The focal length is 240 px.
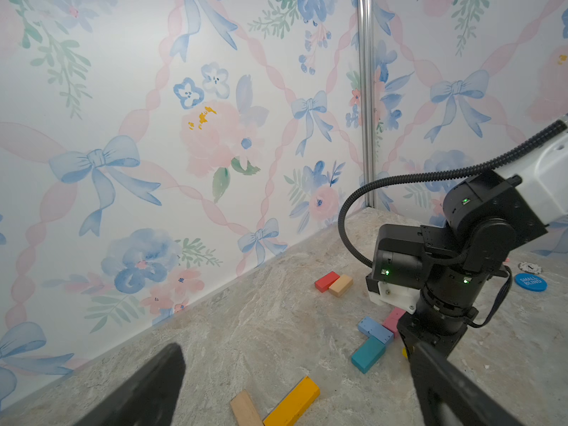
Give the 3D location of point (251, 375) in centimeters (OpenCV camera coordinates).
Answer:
(-5.7, 27.4, 42.9)

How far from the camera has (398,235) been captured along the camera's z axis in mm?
278

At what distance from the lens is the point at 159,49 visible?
0.52m

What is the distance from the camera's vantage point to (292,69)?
0.69m

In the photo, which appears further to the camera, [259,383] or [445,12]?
[445,12]

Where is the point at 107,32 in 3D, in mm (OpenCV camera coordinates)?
(-325, -315, 472)

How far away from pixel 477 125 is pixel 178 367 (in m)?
0.80

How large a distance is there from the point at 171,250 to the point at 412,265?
0.55 m

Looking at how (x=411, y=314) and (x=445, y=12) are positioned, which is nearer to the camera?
(x=411, y=314)

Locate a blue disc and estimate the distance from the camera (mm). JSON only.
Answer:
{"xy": [531, 283], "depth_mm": 460}

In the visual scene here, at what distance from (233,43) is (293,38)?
18.6 centimetres

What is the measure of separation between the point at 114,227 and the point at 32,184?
0.14 meters

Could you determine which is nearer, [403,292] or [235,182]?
[403,292]

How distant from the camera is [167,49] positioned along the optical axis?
1.730 ft

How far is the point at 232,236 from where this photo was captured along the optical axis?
2.263 ft

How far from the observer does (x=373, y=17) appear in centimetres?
75.1

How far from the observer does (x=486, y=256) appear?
0.22m

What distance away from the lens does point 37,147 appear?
0.45 m
